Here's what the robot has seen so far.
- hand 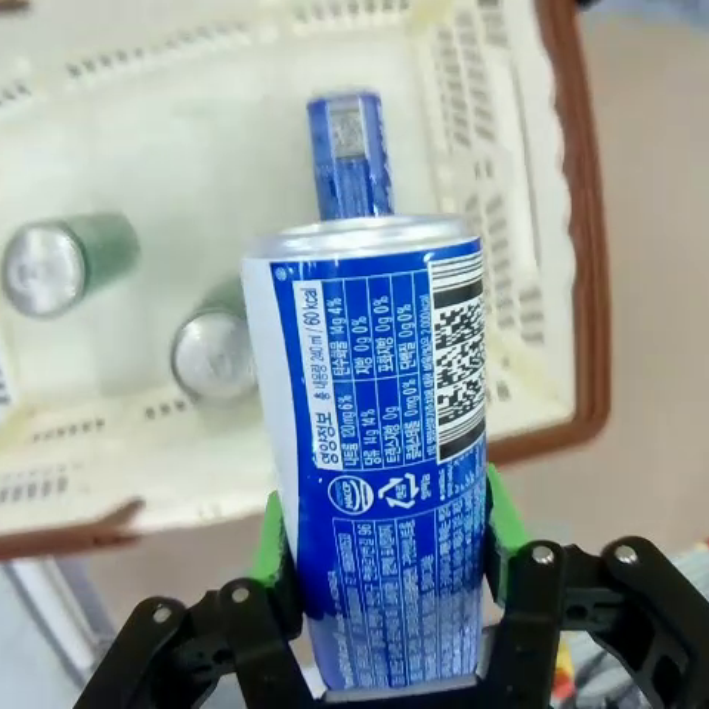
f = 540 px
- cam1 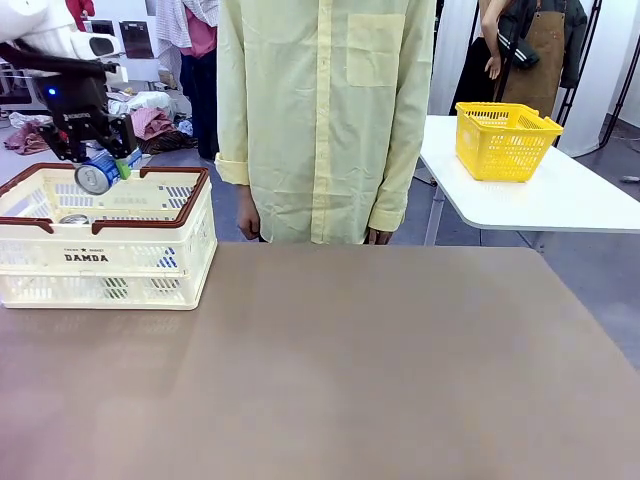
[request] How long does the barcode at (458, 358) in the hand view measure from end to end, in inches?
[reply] Around 1.6 inches
